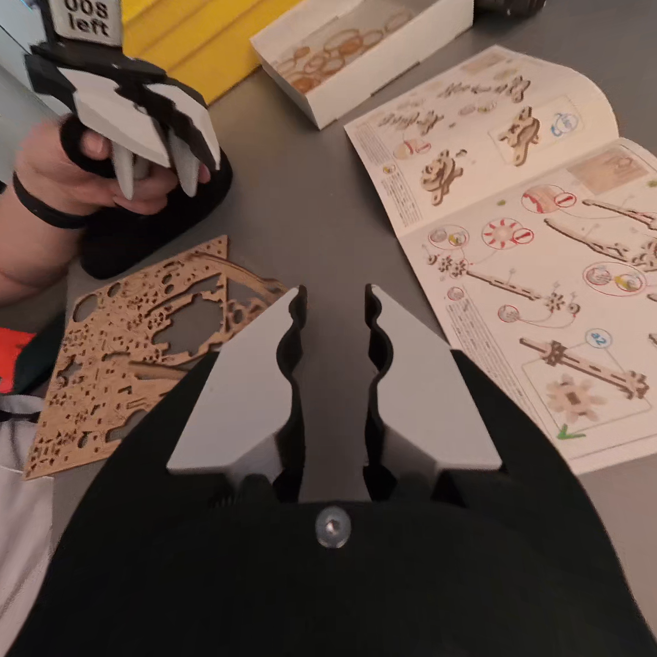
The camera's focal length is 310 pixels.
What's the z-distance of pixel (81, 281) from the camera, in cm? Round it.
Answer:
33 cm
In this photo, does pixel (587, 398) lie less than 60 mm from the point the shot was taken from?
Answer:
no
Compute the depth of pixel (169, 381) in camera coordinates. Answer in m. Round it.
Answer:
0.23 m
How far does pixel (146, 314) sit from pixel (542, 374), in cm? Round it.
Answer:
29 cm
